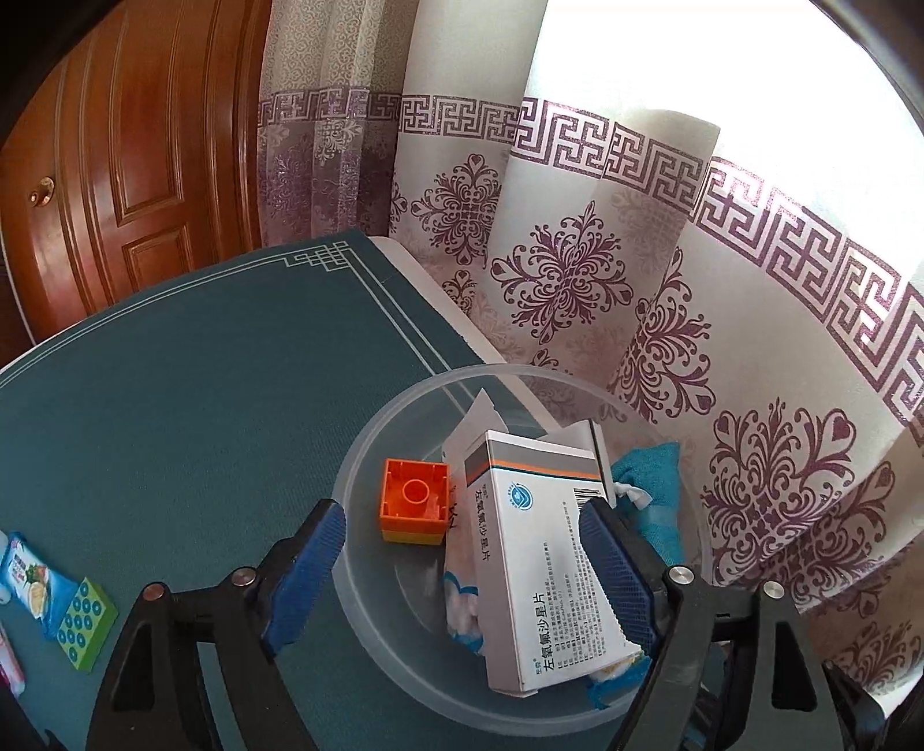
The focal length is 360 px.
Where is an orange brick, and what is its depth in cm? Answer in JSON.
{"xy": [413, 509], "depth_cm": 15.8}
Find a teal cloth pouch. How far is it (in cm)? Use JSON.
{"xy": [652, 491], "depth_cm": 18.6}
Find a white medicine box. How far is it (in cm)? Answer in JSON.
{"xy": [536, 554], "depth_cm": 11.9}
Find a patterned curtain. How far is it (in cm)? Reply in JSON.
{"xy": [635, 288], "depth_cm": 27.6}
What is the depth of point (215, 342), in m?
0.258
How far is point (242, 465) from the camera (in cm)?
19.5
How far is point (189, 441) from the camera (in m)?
0.194
